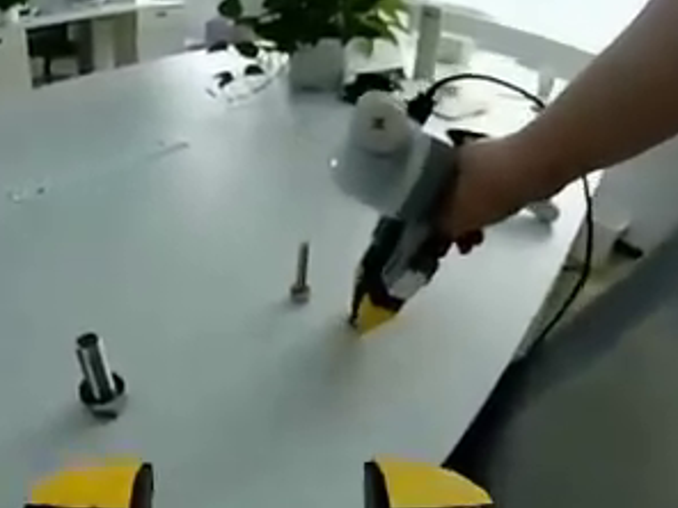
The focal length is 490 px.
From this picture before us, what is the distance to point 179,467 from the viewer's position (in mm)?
285

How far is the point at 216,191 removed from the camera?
1.991 ft

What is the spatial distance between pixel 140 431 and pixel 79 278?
199 mm

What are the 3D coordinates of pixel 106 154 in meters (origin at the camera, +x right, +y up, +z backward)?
(-0.353, 0.156, -0.677)

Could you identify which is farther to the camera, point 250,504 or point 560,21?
point 560,21

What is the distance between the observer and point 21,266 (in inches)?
16.87

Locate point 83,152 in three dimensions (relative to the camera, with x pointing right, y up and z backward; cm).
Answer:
(-39.8, 16.4, -68.1)

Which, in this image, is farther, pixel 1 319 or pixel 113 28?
pixel 113 28

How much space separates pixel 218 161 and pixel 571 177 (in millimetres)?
516

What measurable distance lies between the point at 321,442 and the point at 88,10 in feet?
11.393

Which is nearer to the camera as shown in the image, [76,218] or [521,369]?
[521,369]

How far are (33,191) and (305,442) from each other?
506 mm

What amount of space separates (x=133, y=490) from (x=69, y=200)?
1.855 feet

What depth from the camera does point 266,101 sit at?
95.4cm

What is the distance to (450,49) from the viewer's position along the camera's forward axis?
1.517 metres

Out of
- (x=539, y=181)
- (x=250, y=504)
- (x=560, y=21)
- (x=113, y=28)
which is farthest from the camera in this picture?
(x=113, y=28)

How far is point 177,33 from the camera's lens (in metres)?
3.238

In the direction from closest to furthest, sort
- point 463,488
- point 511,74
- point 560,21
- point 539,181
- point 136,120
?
point 463,488 → point 539,181 → point 136,120 → point 511,74 → point 560,21

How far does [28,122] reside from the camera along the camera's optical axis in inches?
30.88

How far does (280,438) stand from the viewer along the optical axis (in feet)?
1.048

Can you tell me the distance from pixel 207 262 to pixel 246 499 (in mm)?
264

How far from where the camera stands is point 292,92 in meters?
1.028

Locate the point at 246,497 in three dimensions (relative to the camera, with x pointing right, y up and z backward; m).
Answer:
(-0.053, -0.154, -0.276)
